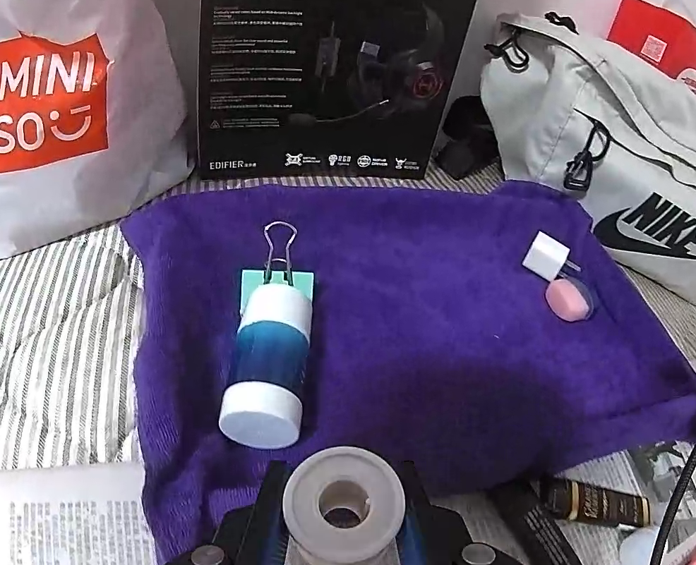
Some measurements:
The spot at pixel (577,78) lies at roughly 11.9 in from the camera.
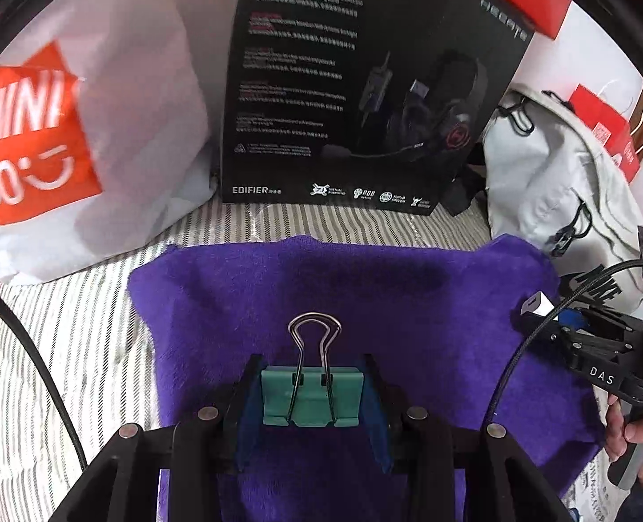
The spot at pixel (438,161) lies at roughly 8.5 in from the camera.
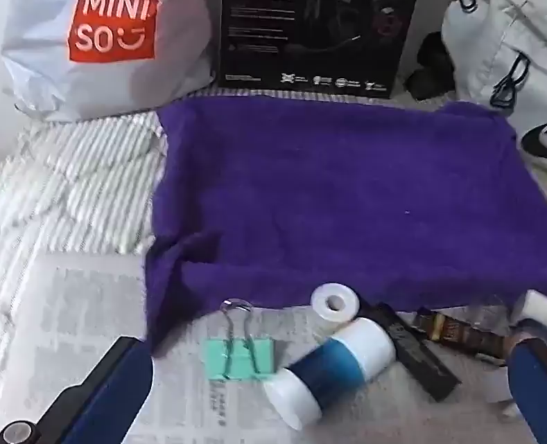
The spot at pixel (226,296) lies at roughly 11.0 in from the camera.
